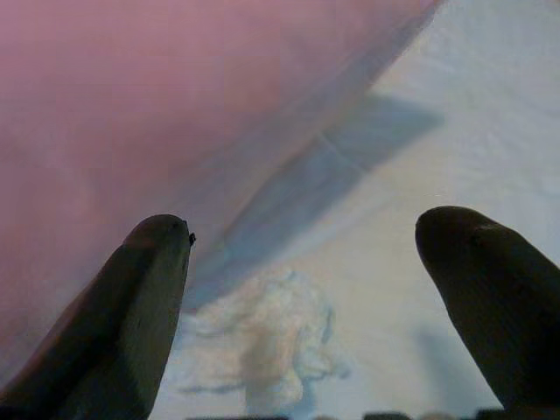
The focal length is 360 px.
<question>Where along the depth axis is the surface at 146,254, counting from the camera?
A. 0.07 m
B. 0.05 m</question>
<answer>A</answer>
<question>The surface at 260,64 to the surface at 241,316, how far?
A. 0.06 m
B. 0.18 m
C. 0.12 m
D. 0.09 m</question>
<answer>C</answer>
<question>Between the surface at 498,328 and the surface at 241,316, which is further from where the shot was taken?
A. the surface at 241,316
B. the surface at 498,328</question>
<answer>A</answer>
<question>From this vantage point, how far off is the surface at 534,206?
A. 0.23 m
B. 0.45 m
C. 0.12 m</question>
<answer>A</answer>
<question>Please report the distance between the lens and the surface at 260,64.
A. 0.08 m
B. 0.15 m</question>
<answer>B</answer>
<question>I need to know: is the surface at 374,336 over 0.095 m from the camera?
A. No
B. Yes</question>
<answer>B</answer>
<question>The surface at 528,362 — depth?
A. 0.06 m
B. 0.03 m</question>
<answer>A</answer>
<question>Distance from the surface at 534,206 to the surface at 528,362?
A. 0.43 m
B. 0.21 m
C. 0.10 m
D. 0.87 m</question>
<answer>B</answer>
